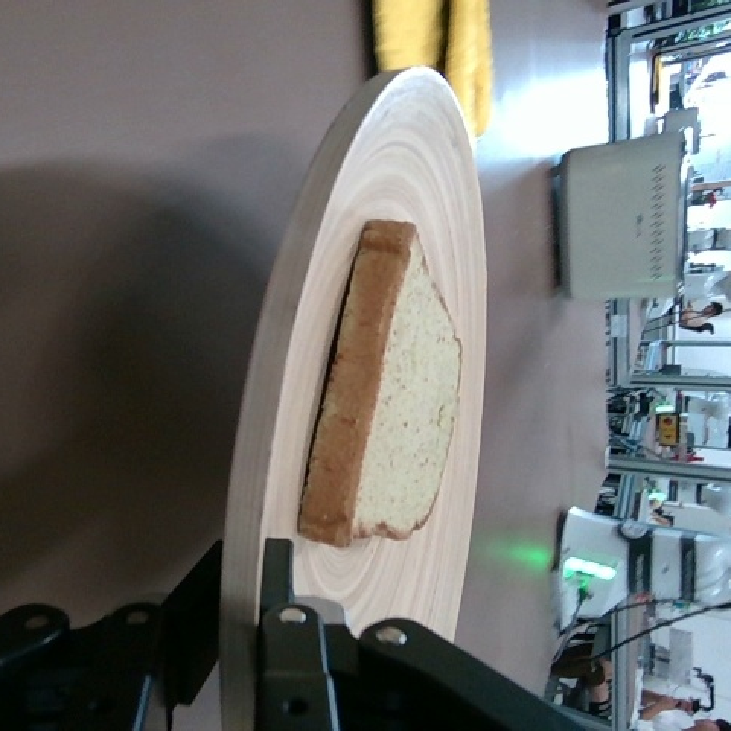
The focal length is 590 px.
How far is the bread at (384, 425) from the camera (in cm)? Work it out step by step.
Physical size: about 9.9 cm
Opposite edges: (360, 536), (423, 254)
Size in the image = sqrt((423 - 360)^2 + (536 - 254)^2) = 289 px
Depth = focal length * physical size / size in the image = 590 * 9.9 / 289 = 20.2 cm
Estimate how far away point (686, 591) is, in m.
0.993
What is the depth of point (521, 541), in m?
0.834
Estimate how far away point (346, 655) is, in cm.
11.2
